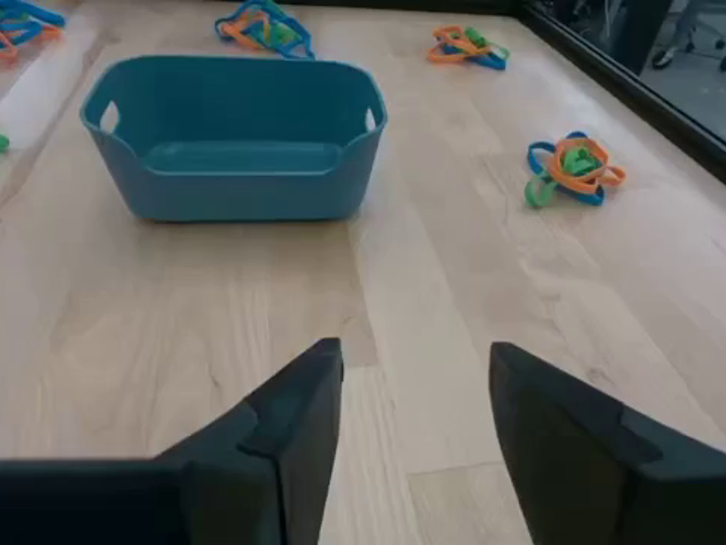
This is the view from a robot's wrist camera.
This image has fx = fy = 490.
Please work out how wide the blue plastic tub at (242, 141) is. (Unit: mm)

Just about 137 mm.

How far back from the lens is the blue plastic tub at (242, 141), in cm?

33.5 cm, roughly.

